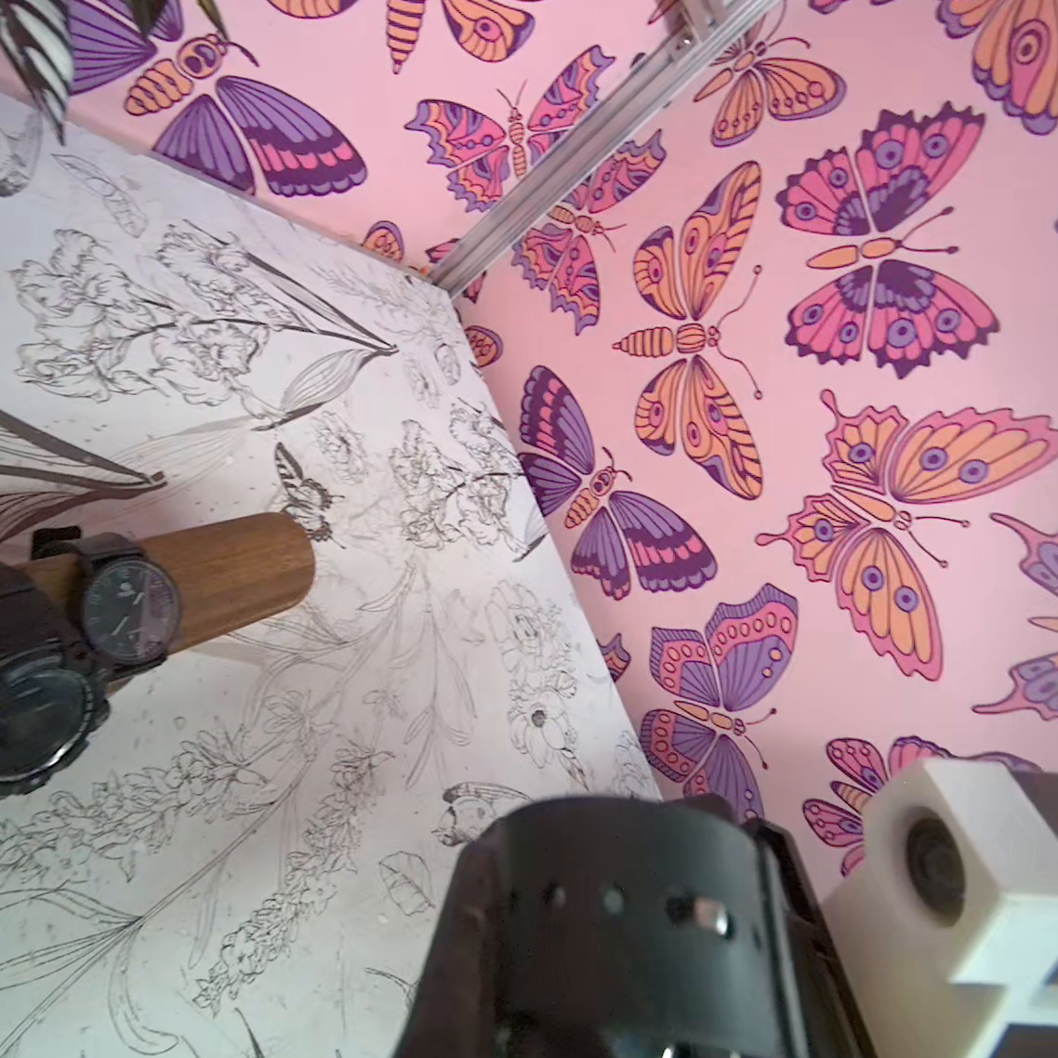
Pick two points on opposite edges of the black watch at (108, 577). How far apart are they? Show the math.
True span ≈ 6.3 cm
Opposite edges: (77, 528), (162, 662)
Apparent span = √((162 - 77)² + (662 - 528)²) = 159 px
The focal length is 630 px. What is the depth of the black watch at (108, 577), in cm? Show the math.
Depth = focal length · true span / apparent span = 630 · 6.3 / 159 = 25.0 cm
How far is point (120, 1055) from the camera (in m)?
0.261
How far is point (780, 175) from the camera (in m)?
0.640
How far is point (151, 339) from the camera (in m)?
0.430
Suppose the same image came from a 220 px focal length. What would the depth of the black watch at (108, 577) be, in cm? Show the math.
Depth = focal length · true span / apparent span = 220 · 6.3 / 159 = 8.7 cm
